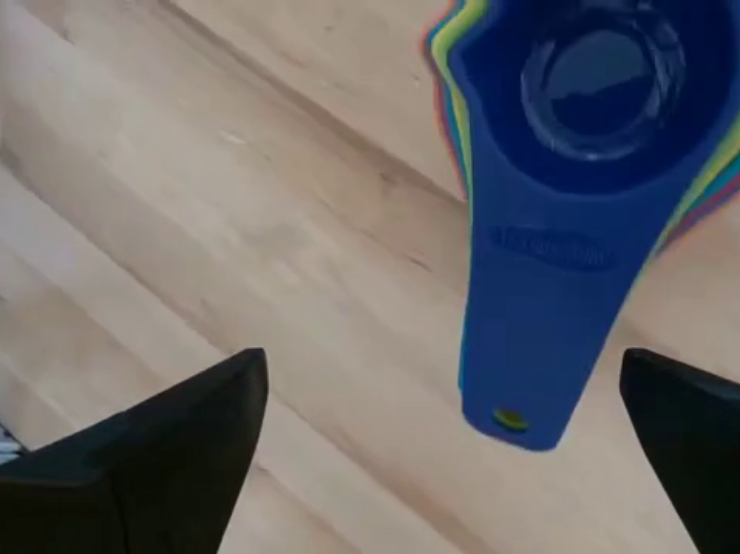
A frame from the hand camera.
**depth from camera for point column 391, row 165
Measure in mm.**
200 mm

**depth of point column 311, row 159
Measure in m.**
0.215 m

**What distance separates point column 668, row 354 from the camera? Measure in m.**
0.172 m

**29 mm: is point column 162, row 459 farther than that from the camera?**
yes

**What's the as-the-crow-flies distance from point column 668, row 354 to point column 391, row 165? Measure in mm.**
125 mm

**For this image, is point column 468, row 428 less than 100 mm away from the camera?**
no

